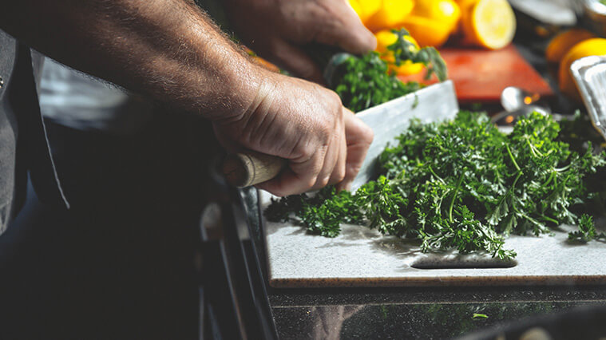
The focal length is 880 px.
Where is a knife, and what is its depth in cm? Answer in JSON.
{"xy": [372, 116], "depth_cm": 81.3}
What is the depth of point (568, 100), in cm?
101.0
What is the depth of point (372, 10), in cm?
111.3
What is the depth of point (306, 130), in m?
0.73
